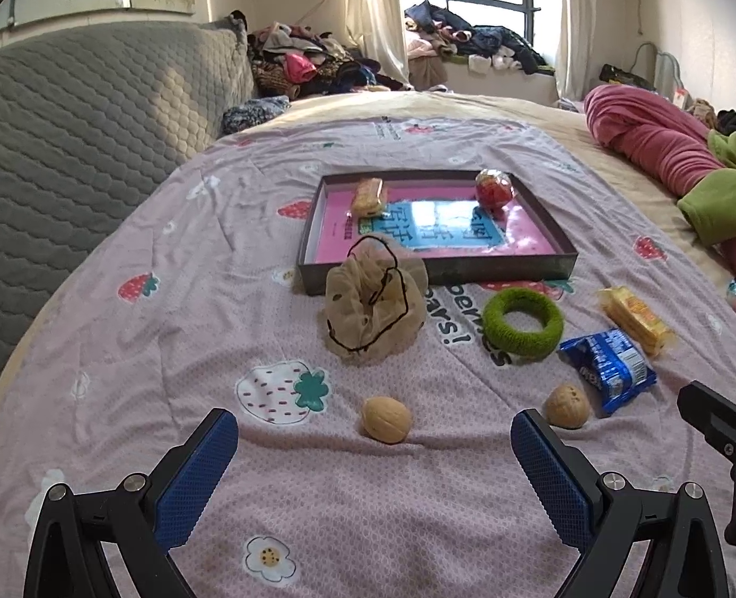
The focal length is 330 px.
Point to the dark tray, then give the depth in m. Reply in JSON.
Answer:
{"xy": [436, 271], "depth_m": 0.320}

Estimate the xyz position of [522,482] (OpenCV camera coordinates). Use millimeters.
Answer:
(96, 114, 165)

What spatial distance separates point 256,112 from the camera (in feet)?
3.495

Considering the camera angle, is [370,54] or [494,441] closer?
[494,441]

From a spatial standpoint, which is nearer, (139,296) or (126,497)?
(126,497)

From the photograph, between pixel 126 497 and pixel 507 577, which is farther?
pixel 507 577

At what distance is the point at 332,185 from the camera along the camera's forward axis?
486mm

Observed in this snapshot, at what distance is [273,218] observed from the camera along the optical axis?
450 mm

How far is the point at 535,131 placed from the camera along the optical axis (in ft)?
2.457

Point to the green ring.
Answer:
[523,323]

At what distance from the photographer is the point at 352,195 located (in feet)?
1.563

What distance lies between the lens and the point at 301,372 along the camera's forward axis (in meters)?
0.253

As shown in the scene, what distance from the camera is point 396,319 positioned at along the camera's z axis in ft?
0.823

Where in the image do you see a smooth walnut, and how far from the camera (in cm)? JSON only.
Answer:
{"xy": [386, 420], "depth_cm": 19.9}

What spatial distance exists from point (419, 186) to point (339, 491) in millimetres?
438

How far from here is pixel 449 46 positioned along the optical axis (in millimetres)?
2079

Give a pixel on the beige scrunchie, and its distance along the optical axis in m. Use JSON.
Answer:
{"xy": [375, 306], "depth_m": 0.273}

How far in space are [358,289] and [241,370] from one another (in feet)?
0.396

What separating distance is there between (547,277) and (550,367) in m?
0.131

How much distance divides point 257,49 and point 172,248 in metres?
1.759

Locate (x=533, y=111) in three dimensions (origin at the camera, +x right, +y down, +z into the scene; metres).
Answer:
(0.718, -0.843, 1.142)
